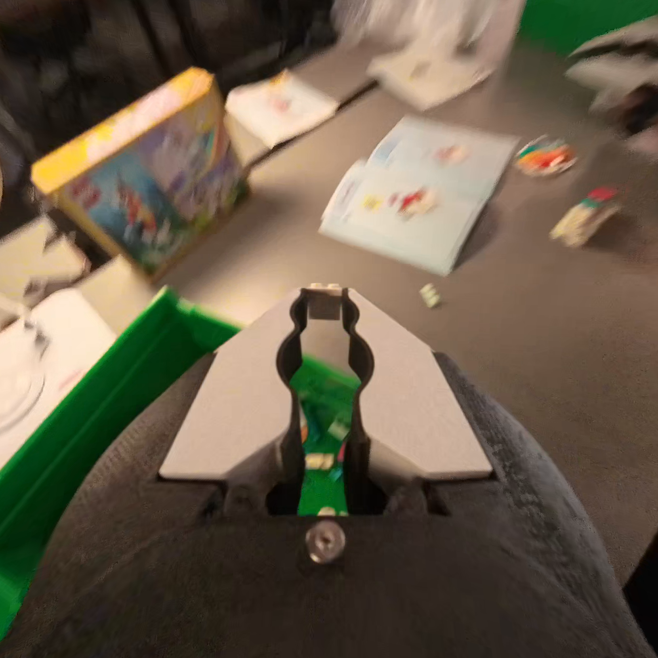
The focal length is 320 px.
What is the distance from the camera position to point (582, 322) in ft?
1.016

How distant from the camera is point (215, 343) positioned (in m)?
0.288

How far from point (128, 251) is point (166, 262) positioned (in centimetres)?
4.8

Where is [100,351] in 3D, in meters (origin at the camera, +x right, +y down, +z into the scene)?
(-0.258, 0.026, 0.360)

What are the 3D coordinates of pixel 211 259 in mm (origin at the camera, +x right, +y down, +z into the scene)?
(-152, -90, 409)

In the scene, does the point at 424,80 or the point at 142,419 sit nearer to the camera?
the point at 142,419

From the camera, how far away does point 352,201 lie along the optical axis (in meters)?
0.398

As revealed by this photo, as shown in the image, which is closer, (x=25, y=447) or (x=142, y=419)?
(x=142, y=419)

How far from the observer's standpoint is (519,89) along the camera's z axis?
0.491 meters

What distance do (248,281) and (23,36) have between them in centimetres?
273.1

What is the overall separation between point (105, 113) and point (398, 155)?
272.1 cm

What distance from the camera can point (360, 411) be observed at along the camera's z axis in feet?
0.253

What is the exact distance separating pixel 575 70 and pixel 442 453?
46.3 cm

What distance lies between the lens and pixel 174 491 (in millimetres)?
61

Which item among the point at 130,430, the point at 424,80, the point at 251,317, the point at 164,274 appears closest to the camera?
the point at 130,430

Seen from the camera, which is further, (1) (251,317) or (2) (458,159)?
(2) (458,159)

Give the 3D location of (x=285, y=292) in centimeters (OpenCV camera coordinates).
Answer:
(-5.1, -4.3, 37.1)

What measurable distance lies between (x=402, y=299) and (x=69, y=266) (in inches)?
17.62

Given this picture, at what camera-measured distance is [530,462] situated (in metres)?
0.066

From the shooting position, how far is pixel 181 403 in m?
0.079

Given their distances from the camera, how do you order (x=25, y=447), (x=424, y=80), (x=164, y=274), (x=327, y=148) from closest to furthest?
1. (x=25, y=447)
2. (x=164, y=274)
3. (x=327, y=148)
4. (x=424, y=80)

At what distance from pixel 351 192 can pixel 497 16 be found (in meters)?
0.553

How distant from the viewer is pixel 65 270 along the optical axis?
433mm
